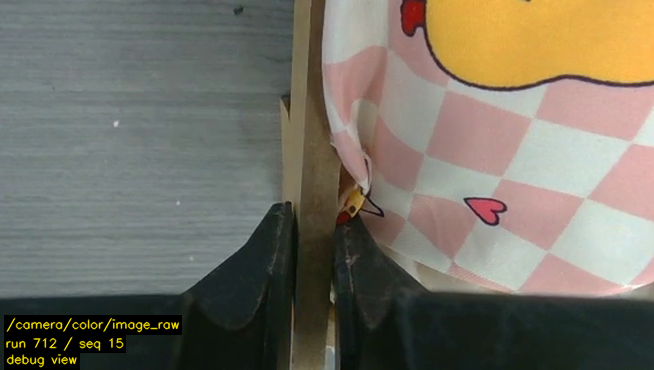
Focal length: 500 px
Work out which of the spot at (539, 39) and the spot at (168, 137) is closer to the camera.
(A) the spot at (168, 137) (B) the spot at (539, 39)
B

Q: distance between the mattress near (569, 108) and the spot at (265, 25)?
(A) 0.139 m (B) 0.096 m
A

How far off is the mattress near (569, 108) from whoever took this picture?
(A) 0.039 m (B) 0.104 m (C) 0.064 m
B

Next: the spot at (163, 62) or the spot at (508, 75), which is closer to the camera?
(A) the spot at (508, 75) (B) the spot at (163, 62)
A

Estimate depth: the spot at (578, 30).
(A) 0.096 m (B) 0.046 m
A

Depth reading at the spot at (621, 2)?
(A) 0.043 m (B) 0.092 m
B

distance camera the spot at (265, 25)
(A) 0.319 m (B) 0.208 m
B

